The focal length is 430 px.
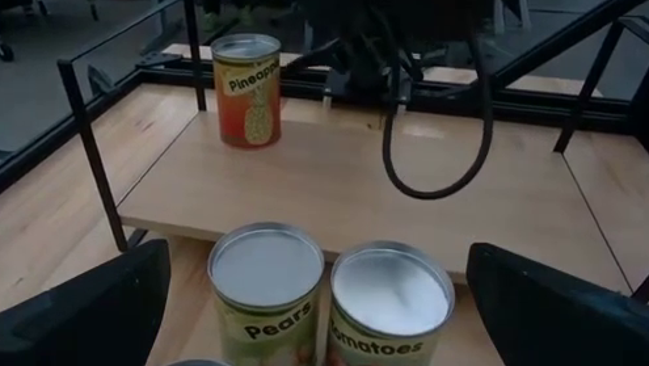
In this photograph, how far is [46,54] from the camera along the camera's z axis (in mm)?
3095

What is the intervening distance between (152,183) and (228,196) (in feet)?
0.247

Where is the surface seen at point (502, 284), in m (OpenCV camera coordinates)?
(0.039, 0.022, 0.097)

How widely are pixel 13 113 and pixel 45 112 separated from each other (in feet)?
0.580

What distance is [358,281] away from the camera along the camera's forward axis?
243 mm

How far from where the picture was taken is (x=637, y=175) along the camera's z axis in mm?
530

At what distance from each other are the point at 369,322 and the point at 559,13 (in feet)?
13.305

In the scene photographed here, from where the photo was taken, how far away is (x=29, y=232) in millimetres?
385

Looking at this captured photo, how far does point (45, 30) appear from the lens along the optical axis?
3.550m

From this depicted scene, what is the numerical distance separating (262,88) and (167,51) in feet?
1.545

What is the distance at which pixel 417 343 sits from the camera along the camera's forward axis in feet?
0.718

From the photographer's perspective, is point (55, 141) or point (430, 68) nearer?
point (55, 141)

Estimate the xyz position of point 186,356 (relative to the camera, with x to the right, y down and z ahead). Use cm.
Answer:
(-10.0, 12.5, 29.6)

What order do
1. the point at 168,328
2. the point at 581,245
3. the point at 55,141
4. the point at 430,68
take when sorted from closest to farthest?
the point at 168,328 < the point at 581,245 < the point at 55,141 < the point at 430,68

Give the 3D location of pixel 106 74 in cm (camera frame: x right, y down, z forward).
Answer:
(-34.0, -17.0, 63.8)

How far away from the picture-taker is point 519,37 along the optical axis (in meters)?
3.233

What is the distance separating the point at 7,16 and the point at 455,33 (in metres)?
4.964

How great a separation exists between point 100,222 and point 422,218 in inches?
12.11

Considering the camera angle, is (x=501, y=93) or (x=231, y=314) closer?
(x=231, y=314)

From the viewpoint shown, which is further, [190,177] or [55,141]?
[55,141]

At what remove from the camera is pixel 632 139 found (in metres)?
0.600

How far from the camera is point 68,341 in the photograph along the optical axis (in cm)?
6.1

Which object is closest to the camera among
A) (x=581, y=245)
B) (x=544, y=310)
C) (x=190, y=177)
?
(x=544, y=310)
